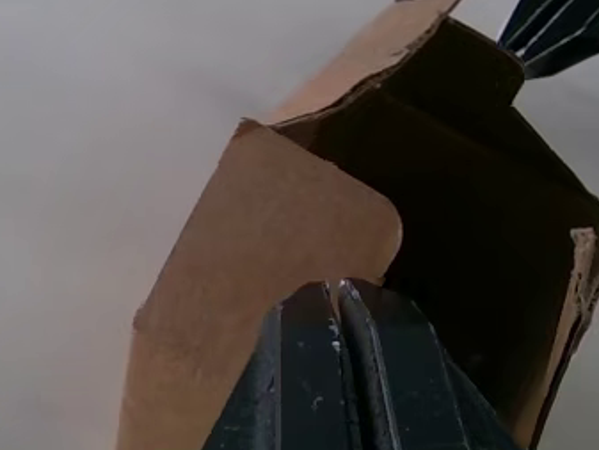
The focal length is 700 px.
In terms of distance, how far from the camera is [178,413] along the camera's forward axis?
0.13 meters

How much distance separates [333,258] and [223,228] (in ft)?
0.06

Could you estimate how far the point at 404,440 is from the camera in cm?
6.1

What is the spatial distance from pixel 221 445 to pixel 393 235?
0.168 ft

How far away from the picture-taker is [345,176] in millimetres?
111

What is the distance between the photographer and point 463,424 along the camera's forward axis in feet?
0.21

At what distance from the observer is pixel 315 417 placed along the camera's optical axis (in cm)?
6.4

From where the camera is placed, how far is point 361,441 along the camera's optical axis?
6.4 cm

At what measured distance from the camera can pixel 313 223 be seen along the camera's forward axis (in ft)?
0.36

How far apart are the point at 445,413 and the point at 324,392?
0.01m

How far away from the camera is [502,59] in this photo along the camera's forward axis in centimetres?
16.1

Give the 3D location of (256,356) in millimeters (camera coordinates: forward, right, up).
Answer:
(75, -5, -14)

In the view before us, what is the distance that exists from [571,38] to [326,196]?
8.7 centimetres

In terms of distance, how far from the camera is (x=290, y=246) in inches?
4.36

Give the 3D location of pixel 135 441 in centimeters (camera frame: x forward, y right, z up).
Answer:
(14.9, -3.5, -4.7)

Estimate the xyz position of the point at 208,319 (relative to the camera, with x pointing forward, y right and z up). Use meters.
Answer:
(0.113, -0.015, -0.015)
